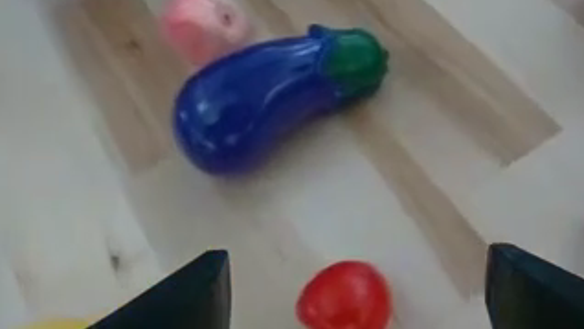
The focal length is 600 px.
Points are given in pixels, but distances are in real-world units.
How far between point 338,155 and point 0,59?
165 mm

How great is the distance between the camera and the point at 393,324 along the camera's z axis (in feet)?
0.573

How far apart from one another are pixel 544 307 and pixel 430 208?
106mm

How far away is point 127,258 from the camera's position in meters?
0.205

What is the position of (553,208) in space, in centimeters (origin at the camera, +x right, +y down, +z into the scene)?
(8.0, 1.3, 18.0)

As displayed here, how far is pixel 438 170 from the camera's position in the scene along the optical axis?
0.195 metres

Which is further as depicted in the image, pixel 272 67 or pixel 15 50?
pixel 15 50

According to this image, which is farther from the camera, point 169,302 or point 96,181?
point 96,181

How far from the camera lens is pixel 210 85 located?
191mm

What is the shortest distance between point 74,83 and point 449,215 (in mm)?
162

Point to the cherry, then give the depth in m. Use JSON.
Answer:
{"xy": [346, 304], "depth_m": 0.160}

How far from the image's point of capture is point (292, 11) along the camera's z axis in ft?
0.794

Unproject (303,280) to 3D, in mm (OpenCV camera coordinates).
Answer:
(4, 36, 187)

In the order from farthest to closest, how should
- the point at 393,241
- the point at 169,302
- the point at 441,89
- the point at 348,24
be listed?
1. the point at 348,24
2. the point at 441,89
3. the point at 393,241
4. the point at 169,302

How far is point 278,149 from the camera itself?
0.697 feet

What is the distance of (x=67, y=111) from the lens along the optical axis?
244mm

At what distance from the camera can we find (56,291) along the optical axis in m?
0.205

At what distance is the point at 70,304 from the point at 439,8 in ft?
0.561
